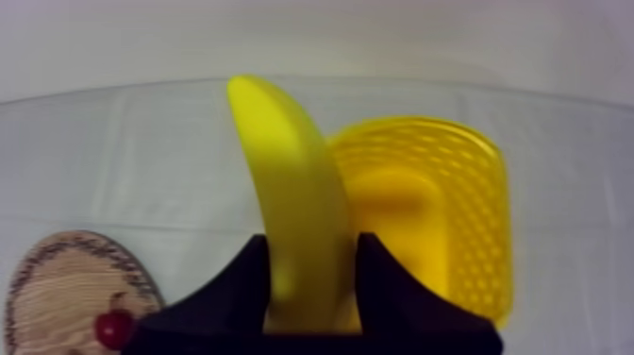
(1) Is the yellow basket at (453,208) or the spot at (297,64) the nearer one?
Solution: Of the yellow basket at (453,208) and the spot at (297,64), the shallower in depth is the yellow basket at (453,208).
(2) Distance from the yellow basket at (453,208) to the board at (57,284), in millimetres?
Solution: Measured in 3D, the distance from the board at (57,284) to the yellow basket at (453,208) is 505 mm.
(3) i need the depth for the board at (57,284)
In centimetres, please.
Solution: The depth of the board at (57,284) is 37.3 cm.
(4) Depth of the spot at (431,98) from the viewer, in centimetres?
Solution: The z-distance from the camera to the spot at (431,98) is 44.7 cm.
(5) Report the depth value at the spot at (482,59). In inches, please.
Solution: The distance from the camera to the spot at (482,59) is 16.3 in.
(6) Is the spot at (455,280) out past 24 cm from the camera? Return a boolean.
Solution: True
